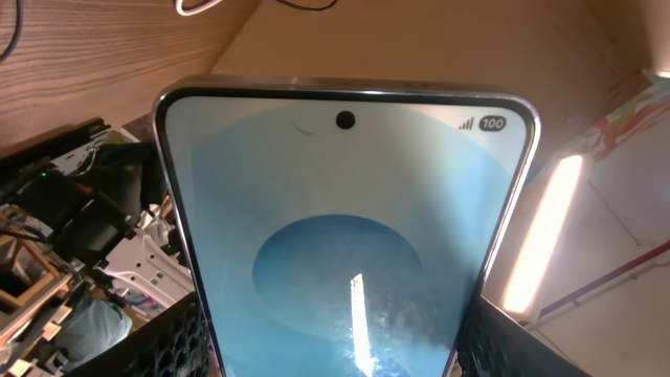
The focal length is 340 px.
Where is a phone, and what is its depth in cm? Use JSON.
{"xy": [345, 181], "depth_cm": 7.0}
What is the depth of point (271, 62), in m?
0.829
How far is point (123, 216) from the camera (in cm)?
45.3
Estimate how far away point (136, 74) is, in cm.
52.7
